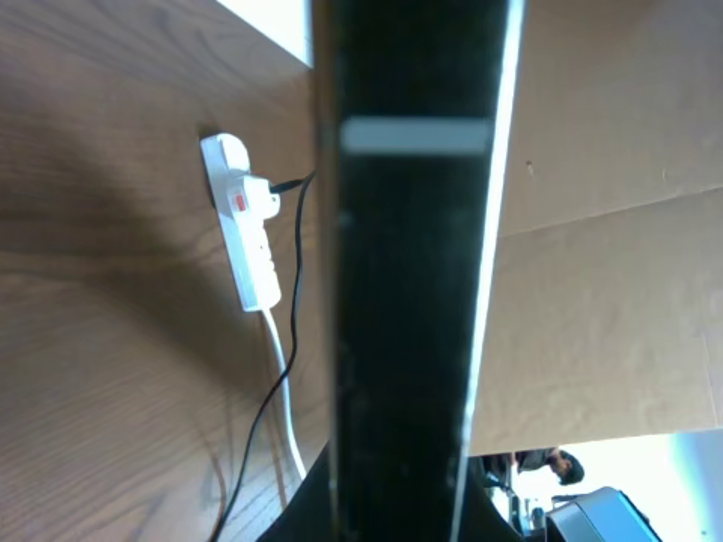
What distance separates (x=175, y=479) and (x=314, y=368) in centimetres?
30.2

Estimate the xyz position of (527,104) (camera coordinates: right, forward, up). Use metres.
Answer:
(0.299, 0.859, 0.298)

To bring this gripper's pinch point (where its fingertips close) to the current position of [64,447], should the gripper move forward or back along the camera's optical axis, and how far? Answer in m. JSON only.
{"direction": "forward", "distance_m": 0.246}

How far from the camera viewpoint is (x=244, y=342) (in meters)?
0.57

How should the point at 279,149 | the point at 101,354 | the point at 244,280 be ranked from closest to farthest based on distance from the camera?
the point at 101,354 < the point at 244,280 < the point at 279,149

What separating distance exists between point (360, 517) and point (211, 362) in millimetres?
477

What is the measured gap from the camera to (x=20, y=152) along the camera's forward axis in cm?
35.8

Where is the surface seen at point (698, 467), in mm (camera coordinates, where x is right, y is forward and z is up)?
(2122, 2928, -1240)

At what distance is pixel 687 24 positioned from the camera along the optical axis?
2.535 feet

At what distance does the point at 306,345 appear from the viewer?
70.7cm

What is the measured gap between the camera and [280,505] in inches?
22.24

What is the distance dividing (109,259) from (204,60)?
0.32m

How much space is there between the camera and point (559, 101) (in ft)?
2.77

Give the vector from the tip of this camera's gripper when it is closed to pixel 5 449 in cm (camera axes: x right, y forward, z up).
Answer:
(-22.0, 21.2, -7.4)

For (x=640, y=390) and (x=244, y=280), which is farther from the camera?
(x=640, y=390)

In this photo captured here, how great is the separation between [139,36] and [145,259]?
23.6 cm

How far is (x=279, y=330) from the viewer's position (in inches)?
25.49

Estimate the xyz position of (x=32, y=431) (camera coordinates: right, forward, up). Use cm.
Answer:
(-21.1, 32.5, -10.3)

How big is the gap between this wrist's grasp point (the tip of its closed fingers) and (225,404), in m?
0.45

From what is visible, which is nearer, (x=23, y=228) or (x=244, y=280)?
(x=23, y=228)

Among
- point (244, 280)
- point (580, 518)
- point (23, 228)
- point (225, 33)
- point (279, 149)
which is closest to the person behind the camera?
point (580, 518)

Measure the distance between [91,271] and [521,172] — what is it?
2.362 ft

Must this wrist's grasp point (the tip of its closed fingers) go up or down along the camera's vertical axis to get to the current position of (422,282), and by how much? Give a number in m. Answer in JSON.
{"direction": "up", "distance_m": 0.033}

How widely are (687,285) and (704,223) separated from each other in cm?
10.8

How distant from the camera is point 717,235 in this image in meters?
0.78

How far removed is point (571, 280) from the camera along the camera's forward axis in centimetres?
86.5

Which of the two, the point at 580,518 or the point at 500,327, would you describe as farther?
the point at 500,327
